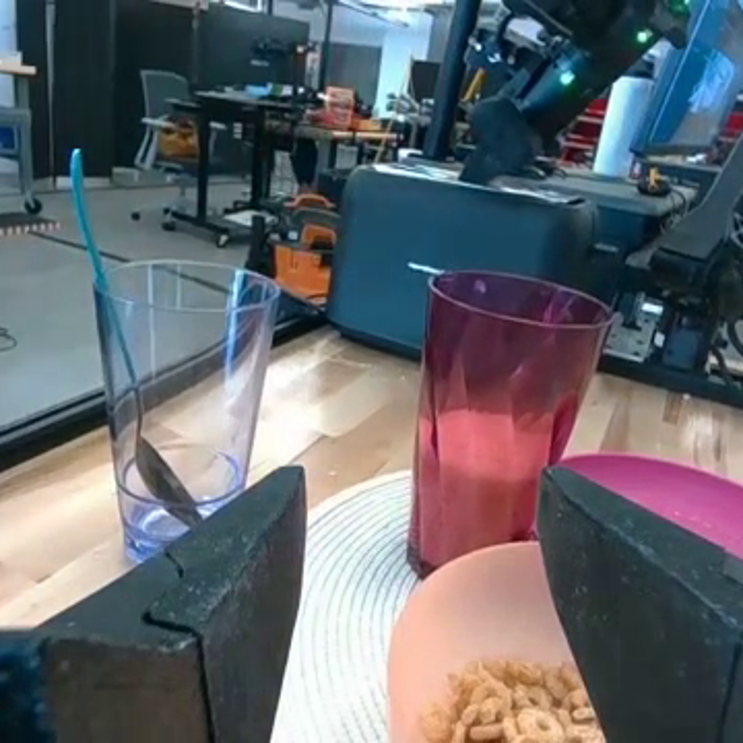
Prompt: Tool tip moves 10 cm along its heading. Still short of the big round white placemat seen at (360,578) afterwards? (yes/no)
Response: Yes

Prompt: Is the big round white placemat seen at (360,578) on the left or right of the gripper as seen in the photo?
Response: Left for the big round white placemat seen at (360,578).

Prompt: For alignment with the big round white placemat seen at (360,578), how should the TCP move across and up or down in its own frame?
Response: The sideways and vertical offset from the gripper's axis to the big round white placemat seen at (360,578) is 1.3 cm to the left and 16.8 cm down.

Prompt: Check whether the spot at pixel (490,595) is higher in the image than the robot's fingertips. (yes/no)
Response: No.

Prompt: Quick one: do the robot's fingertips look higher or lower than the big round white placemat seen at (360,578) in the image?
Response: In the image, the robot's fingertips appear higher than the big round white placemat seen at (360,578).

